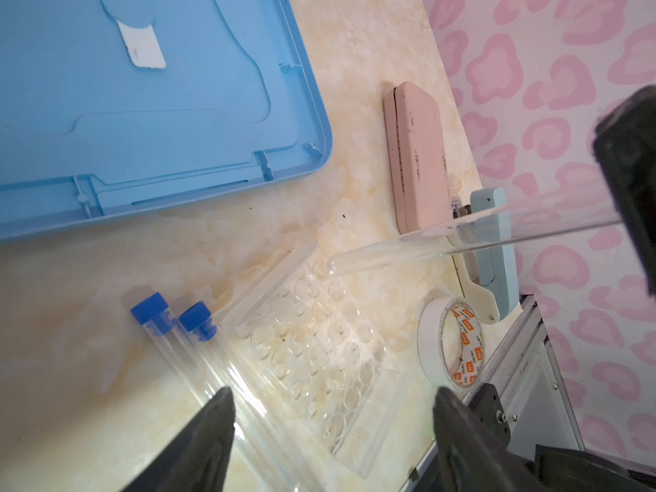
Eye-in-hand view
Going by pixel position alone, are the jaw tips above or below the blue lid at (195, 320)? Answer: The jaw tips appear below the blue lid at (195, 320) in the image.
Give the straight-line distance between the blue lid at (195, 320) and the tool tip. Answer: Approximately 10.3 centimeters.
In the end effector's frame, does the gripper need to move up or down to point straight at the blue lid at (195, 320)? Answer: It's down.
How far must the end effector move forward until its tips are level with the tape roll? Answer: It's 16.6 centimeters.
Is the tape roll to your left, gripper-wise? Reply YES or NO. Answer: NO
